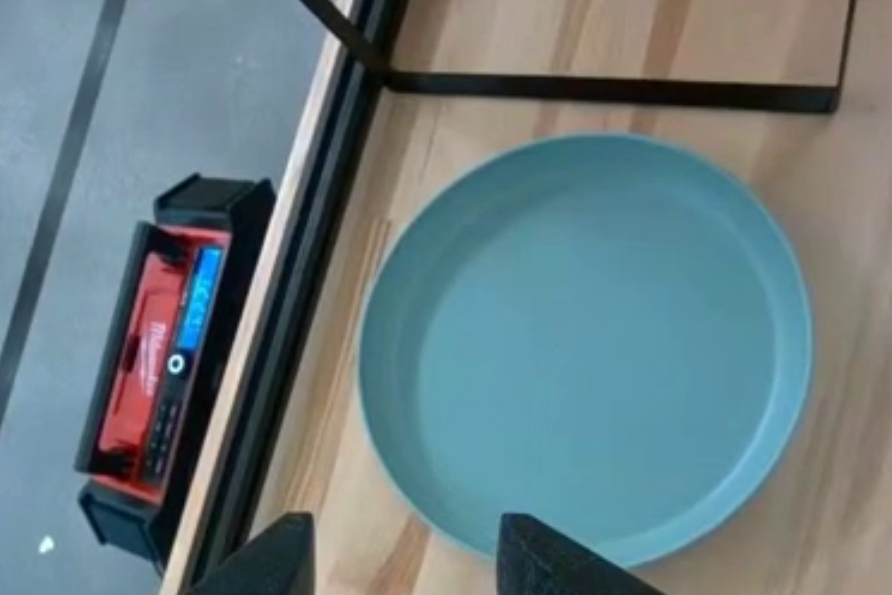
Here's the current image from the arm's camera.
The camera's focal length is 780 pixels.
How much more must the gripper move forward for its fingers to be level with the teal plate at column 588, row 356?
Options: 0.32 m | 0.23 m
0.23 m
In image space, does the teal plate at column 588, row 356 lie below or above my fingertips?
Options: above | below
above
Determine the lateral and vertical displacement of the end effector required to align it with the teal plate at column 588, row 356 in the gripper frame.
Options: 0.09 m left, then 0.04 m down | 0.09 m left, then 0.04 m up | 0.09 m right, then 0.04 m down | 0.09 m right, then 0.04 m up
0.09 m right, then 0.04 m down
